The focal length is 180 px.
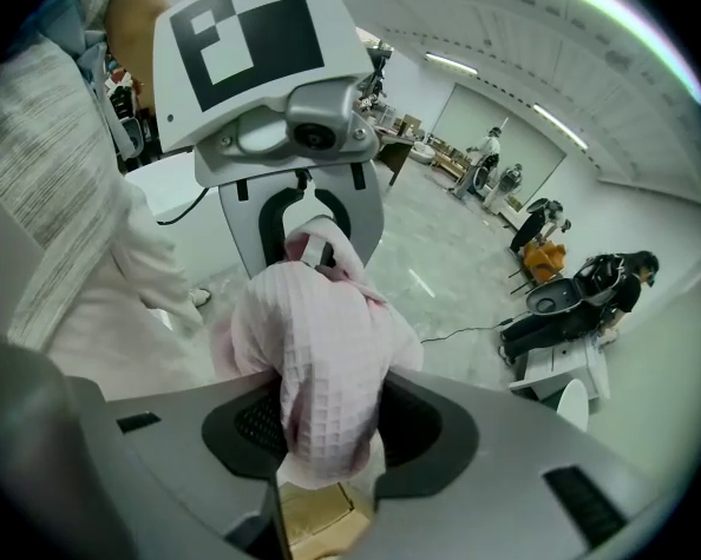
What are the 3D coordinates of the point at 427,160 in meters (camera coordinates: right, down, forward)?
(2.010, -3.032, 3.870)

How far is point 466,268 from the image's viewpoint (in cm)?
192.7

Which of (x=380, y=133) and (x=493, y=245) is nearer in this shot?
(x=380, y=133)

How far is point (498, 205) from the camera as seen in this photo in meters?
3.490

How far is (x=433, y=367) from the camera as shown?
1.132 m

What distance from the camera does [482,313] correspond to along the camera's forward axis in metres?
1.594

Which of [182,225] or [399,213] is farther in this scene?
[399,213]

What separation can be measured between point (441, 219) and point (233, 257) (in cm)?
264.5

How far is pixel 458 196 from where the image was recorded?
343.3 centimetres

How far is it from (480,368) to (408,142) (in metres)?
2.593

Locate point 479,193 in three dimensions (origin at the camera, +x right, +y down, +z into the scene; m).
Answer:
(3.566, -2.336, 4.027)

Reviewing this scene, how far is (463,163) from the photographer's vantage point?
398.0 cm

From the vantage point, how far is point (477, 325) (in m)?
1.479

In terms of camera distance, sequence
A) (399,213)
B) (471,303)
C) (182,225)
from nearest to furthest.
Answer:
(182,225)
(471,303)
(399,213)

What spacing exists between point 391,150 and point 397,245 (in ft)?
5.247

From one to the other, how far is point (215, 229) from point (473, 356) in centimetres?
208.6

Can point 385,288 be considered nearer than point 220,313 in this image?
No

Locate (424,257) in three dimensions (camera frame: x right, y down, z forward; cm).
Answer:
(75.8, -22.8, 175.3)

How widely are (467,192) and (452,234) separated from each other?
114.57 inches

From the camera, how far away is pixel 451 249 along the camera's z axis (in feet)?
6.669

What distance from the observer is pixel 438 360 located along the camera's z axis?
1173mm

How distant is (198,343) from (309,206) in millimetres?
1170

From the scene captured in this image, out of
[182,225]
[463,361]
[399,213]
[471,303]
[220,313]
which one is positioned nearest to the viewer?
[182,225]
